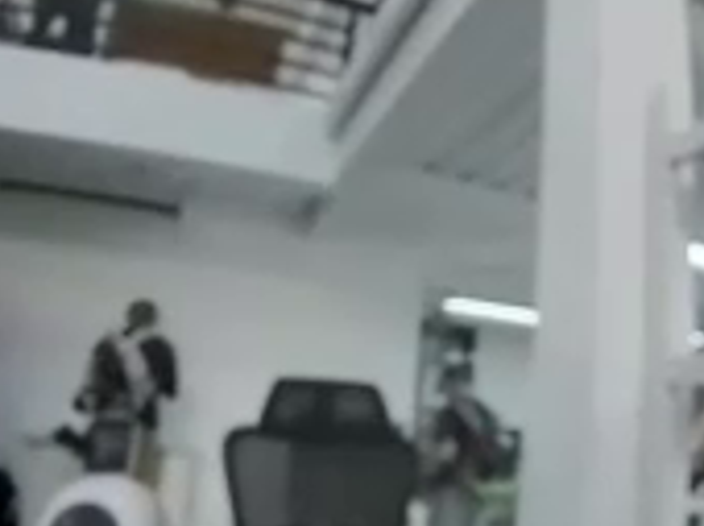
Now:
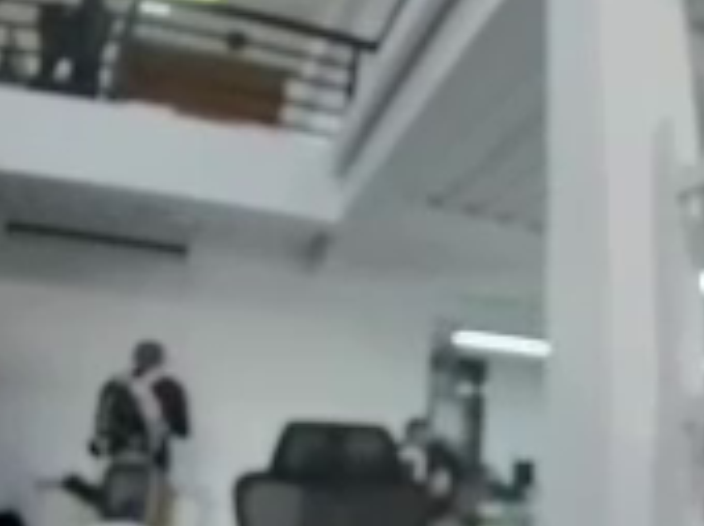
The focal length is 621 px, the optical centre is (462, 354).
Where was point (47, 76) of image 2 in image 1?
[42, 33]
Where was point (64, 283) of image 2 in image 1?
[55, 242]
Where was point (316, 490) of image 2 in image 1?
[304, 447]
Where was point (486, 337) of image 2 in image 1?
[477, 305]
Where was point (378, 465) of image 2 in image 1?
[367, 424]
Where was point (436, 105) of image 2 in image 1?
[433, 69]
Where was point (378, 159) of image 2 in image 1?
[373, 122]
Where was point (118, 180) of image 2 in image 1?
[111, 138]
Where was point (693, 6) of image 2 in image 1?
out of view
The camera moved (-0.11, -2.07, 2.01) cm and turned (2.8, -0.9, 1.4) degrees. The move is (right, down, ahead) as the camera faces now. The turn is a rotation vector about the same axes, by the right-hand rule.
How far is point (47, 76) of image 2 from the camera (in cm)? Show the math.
Match in image 1: (42, 33)
Lens distortion: too large to triangulate
Depth by eye ≈ 308.1 cm
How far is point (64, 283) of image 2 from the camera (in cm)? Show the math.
Match in image 1: (55, 242)
Lens distortion: too large to triangulate
Depth by eye ≈ 372.3 cm
